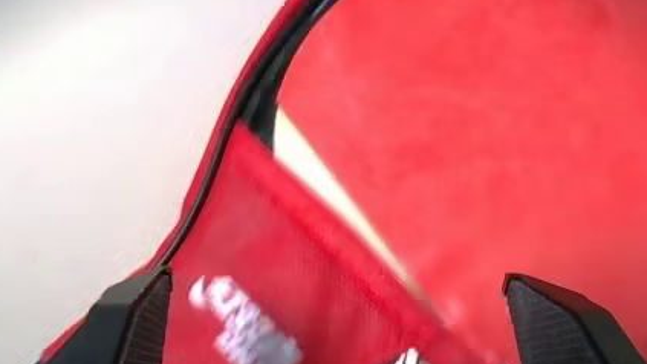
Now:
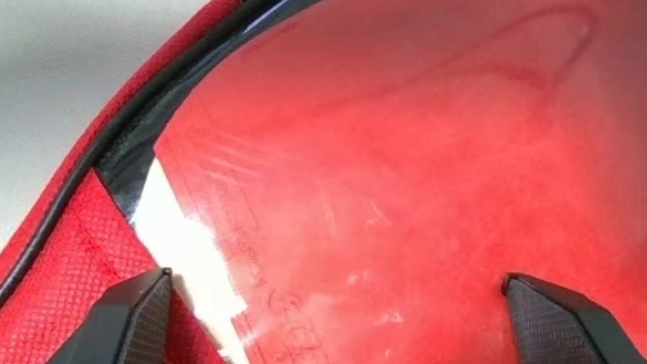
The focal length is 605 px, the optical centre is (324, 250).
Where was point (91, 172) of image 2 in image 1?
[238, 121]
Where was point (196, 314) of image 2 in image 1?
[327, 205]
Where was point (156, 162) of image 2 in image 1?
[280, 109]
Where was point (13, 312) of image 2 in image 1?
[201, 225]
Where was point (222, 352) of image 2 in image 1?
[350, 229]
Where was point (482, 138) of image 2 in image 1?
[515, 40]
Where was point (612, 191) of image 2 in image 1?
[628, 57]
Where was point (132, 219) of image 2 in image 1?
[270, 151]
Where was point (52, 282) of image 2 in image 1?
[224, 201]
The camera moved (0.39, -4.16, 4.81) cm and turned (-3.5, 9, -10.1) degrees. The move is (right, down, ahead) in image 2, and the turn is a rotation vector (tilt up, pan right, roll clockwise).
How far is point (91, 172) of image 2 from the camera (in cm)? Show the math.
Match in image 1: (238, 121)
Lens distortion: small
Without the rotation = (238, 121) rotated by (3.5, -9, 10.1) degrees = (165, 55)
Parallax in y = 55 - 172 = -117 px
Pixels from centre = 55 - 250 = -195 px
Depth = (focal length × move down - pixels from centre × move ahead) / parallax = (605 × (-4.16) - (-195) × 4.81) / (-117) = (-2516.8 - (-937.95)) / (-117) = -1578.85 / (-117) = 13.5 cm
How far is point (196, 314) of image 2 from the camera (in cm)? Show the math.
Match in image 1: (327, 205)
Lens distortion: small
Without the rotation = (327, 205) rotated by (3.5, -9, 10.1) degrees = (243, 160)
Parallax in y = 160 - 314 = -154 px
Pixels from centre = 160 - 250 = -90 px
Depth = (focal length × move down - pixels from centre × move ahead) / parallax = (605 × (-4.16) - (-90) × 4.81) / (-154) = (-2516.8 - (-432.9)) / (-154) = -2083.9 / (-154) = 13.5 cm
